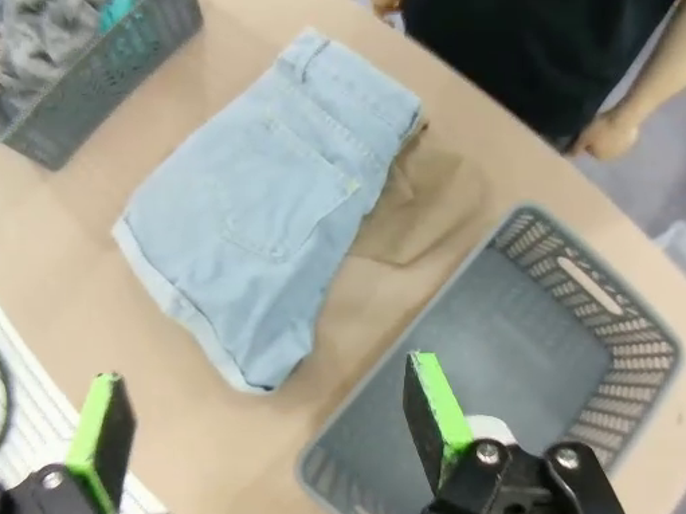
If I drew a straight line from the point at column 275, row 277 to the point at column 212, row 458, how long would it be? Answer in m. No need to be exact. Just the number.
0.20
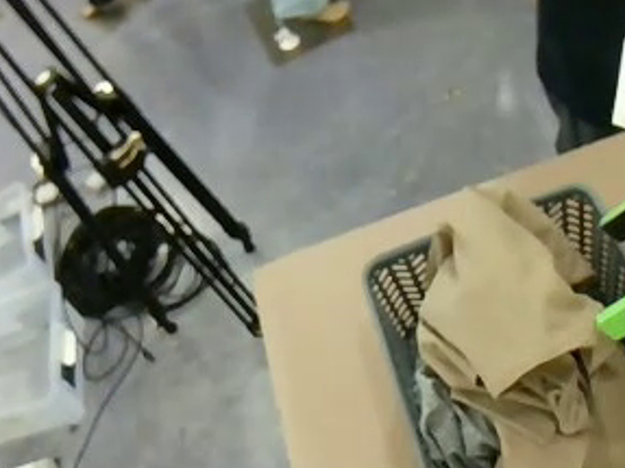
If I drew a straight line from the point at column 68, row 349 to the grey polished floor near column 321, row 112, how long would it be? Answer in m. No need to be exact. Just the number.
0.88
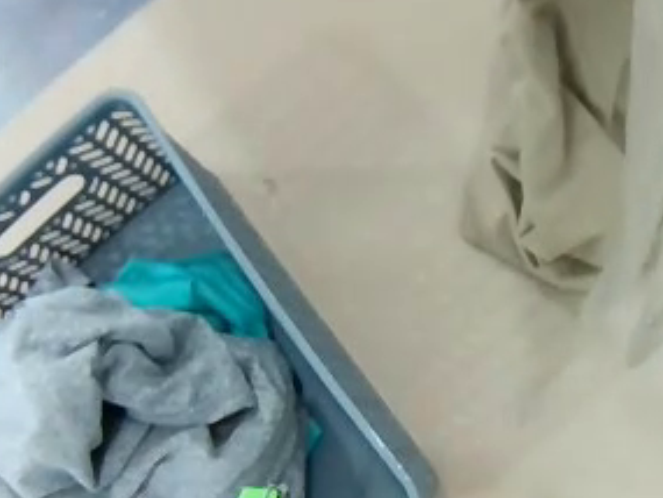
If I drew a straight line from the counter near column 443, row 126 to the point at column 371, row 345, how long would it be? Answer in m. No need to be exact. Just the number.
0.15
